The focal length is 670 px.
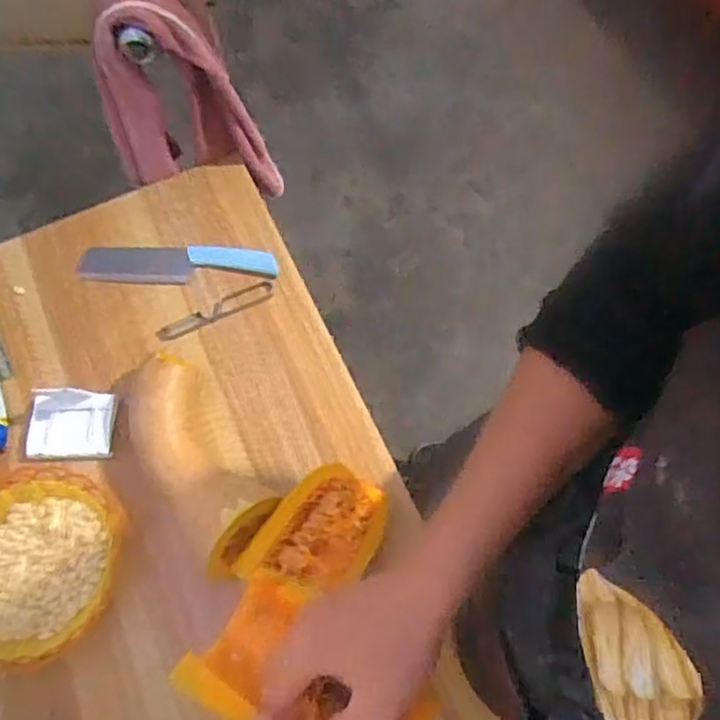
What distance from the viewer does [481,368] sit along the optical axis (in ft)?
5.457

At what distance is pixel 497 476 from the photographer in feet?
1.404

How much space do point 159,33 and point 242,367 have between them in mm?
392

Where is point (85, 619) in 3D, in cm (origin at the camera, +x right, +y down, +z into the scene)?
(-29.5, 27.9, 71.8)

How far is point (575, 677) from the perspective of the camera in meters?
0.387

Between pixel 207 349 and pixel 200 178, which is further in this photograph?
pixel 200 178

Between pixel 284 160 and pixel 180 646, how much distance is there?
1.357m

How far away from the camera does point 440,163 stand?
1935 mm

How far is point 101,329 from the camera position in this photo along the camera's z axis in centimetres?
88.2

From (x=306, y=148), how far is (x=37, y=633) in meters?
1.440

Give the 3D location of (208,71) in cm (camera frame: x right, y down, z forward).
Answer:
(-17.9, -34.0, 78.9)

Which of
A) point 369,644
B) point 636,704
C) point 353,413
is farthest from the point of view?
point 353,413

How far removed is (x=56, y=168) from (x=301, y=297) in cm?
122.6

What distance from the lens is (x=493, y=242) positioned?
6.033ft

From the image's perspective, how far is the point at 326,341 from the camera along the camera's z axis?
2.798 feet

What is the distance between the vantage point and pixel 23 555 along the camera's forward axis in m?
0.747

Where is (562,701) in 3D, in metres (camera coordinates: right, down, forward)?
(0.121, 0.204, 0.399)

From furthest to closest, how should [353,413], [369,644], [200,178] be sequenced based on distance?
[200,178] > [353,413] > [369,644]

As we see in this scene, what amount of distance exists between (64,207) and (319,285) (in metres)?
0.789

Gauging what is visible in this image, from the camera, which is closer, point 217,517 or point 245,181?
point 217,517

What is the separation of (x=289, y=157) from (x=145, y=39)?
1.092 m

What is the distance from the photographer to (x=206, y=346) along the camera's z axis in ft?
2.820

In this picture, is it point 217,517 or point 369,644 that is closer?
point 369,644
